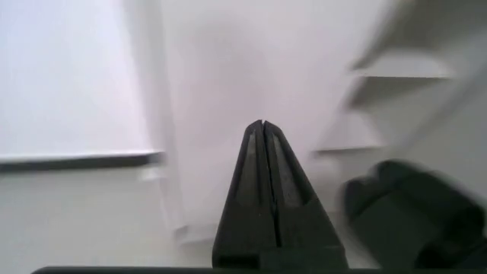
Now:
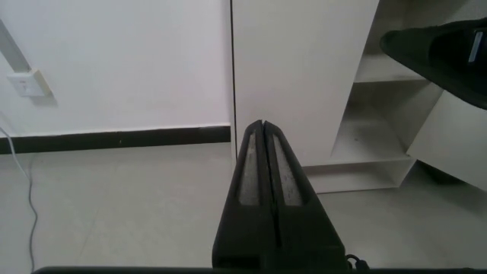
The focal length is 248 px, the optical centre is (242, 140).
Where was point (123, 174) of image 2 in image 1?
out of view
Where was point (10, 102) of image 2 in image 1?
out of view
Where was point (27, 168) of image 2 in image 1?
out of view
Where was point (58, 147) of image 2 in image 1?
out of view
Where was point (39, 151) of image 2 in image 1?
out of view
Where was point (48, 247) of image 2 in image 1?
out of view
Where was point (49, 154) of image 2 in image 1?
out of view
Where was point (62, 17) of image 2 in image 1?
out of view
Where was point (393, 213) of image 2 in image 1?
out of view
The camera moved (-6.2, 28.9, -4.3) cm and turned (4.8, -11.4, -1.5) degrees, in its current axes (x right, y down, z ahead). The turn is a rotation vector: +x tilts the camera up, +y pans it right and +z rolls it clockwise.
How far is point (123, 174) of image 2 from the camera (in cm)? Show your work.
In image 1: out of view, so can't triangulate
Depth ≈ 68.9 cm
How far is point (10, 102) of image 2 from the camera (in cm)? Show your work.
In image 1: out of view, so can't triangulate
Depth ≈ 64.2 cm
